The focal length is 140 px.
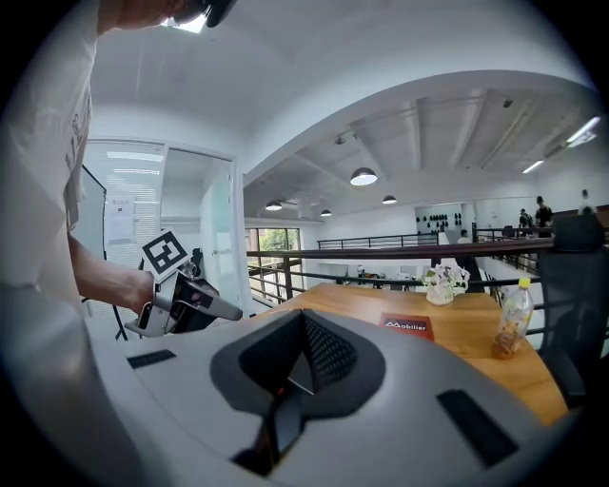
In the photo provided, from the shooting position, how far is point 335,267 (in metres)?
7.724

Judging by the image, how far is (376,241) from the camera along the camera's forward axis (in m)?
6.625

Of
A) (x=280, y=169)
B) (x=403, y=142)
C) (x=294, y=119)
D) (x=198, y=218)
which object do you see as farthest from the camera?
(x=280, y=169)

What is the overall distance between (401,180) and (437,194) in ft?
5.505

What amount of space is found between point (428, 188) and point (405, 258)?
6442 millimetres

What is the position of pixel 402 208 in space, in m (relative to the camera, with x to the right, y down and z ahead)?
(4.452, -1.499, 5.793)

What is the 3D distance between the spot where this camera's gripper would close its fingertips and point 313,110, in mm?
1704

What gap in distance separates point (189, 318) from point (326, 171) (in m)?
5.276

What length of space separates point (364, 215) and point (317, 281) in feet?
13.264

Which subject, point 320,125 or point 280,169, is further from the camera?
point 280,169

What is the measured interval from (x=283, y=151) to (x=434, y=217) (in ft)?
24.034

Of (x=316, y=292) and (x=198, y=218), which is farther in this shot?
(x=198, y=218)

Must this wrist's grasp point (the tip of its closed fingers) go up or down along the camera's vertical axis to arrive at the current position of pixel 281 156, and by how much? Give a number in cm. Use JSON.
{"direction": "up", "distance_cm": 112.4}

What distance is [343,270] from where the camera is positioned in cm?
749.8

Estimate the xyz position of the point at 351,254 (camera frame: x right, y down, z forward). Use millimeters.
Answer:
(349, 101, 1070)

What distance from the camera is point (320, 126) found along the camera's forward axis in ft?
3.825

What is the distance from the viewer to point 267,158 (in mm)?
1662

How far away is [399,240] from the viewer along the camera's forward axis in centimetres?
599.3

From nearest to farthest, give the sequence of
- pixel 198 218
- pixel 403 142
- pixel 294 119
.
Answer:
pixel 294 119, pixel 403 142, pixel 198 218

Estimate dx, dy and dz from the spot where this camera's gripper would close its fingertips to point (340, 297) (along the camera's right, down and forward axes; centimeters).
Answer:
(19.5, 25.5, 64.3)

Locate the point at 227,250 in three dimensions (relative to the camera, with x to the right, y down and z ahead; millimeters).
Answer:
(-1165, 139, 1986)

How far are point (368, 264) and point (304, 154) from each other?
18.459ft

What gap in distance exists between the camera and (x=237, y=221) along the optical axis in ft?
6.206

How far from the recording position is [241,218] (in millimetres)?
1937

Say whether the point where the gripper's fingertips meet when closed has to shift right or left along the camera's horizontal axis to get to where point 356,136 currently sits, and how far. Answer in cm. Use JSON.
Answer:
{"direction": "right", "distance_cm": 110.2}

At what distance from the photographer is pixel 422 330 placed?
0.320m

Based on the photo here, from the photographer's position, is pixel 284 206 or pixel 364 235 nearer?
pixel 284 206
